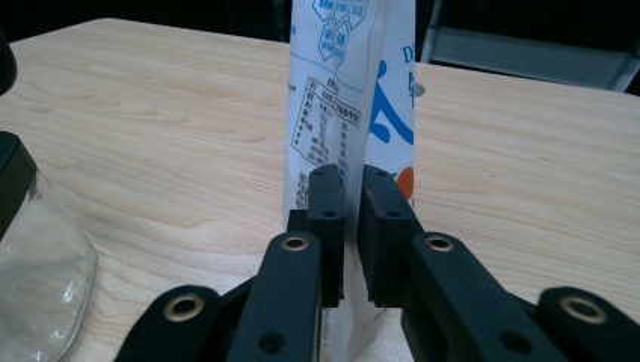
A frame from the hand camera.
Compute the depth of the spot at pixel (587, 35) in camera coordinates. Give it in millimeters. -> Roughly 1210 mm from the viewpoint.
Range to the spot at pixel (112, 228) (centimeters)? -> The depth is 20 cm.
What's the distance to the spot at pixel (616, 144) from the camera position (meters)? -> It's 0.28 m away.
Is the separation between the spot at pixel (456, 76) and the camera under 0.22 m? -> No.
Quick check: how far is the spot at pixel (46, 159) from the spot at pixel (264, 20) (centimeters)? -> Estimated: 135 cm.
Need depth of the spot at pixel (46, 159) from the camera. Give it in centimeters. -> Its depth is about 26 cm.
